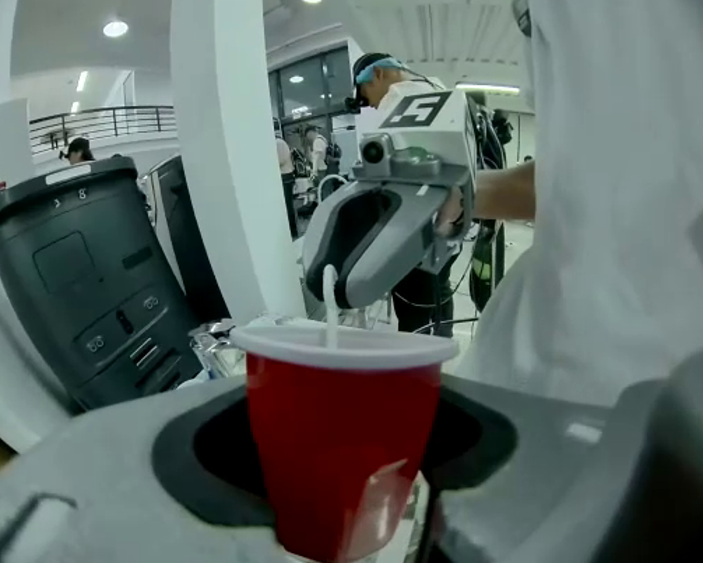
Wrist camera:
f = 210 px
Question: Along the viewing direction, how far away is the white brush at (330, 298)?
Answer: 112 millimetres

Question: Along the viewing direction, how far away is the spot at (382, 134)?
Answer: 149 millimetres

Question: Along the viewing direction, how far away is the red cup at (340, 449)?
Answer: 65 millimetres

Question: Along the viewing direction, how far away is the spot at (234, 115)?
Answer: 407 millimetres

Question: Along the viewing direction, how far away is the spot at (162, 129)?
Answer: 2871 millimetres

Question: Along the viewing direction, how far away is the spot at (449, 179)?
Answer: 133 millimetres

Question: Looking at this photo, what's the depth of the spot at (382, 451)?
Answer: 68 millimetres

